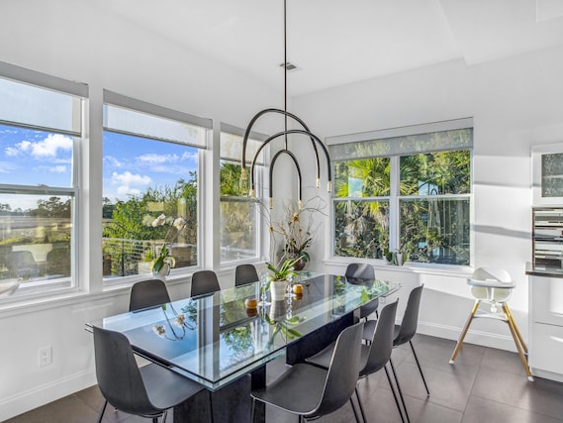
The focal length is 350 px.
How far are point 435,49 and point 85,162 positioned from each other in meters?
3.66

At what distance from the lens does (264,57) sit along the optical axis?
3925mm

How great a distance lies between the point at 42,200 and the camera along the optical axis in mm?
2699

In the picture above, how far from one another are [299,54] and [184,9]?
1.35 metres

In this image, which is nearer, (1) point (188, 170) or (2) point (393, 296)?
(1) point (188, 170)

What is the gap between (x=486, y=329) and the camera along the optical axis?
12.5 ft

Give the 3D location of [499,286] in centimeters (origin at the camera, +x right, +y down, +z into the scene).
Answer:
(199, 69, 321)

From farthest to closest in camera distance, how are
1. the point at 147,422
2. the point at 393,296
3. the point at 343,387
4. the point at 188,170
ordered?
the point at 393,296 > the point at 188,170 > the point at 147,422 > the point at 343,387

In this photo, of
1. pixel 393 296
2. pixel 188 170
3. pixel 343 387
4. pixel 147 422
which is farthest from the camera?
pixel 393 296

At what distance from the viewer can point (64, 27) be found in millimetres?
2703

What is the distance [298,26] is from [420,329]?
11.9ft

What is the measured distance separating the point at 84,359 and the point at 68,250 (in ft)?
2.96

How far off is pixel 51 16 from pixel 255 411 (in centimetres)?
313

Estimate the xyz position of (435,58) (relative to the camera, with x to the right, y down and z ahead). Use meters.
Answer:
(1.76, -1.74, 4.00)

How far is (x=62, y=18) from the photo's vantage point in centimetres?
269

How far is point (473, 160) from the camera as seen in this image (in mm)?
3939

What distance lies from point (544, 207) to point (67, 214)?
14.3 ft

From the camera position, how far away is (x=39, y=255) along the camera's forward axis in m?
2.67

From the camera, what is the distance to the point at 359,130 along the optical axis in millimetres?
4685

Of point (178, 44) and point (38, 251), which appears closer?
point (38, 251)

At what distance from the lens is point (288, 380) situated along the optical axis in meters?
2.03

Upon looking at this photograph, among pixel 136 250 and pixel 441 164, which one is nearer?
pixel 136 250

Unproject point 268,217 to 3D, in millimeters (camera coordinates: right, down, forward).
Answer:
(-184, 84, 4923)
